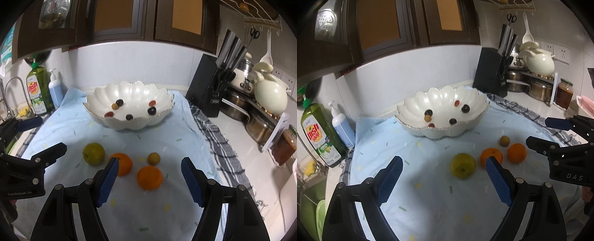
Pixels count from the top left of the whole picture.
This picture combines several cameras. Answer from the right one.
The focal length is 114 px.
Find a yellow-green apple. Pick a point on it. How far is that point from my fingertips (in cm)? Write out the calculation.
Where the fingertips would meet: pixel (443, 155), depth ≈ 13.1 cm
Yellow-green apple: pixel (462, 165), depth ≈ 18.3 cm
Ahead = object depth - fingertip depth = 18.3 - 13.1 = 5.2 cm
Right of the fingertips ≈ 3.2 cm
Down from the fingertips ≈ 3.3 cm
Total distance = √(ahead² + right² + down²) = √(5.2² + 3.2² + 3.3²) = 6.9 cm
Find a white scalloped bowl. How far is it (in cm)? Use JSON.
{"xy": [415, 108], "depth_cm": 40.2}
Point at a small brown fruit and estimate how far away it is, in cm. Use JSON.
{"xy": [505, 141], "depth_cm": 23.5}
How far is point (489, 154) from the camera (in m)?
0.195
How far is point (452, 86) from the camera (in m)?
0.509
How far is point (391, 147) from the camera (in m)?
0.289
